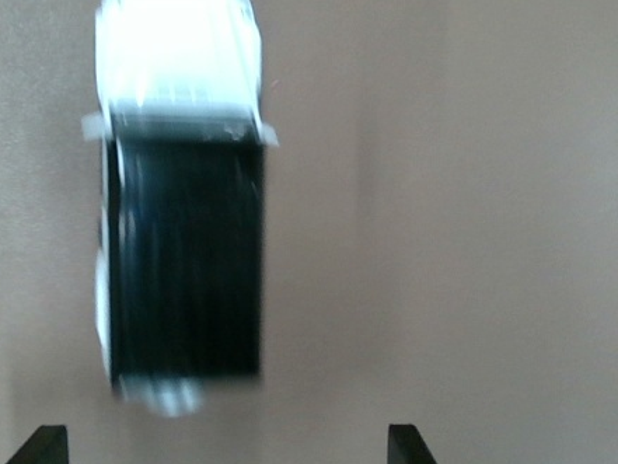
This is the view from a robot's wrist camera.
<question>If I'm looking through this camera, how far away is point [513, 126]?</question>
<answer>~22.7 centimetres</answer>
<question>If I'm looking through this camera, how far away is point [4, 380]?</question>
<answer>~17.7 centimetres</answer>
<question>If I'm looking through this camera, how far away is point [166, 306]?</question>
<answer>~12.4 centimetres</answer>
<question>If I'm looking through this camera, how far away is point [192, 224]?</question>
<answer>~12.5 centimetres</answer>
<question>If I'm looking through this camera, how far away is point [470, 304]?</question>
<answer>~22.9 centimetres</answer>
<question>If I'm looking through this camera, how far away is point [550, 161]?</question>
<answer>~23.4 centimetres</answer>
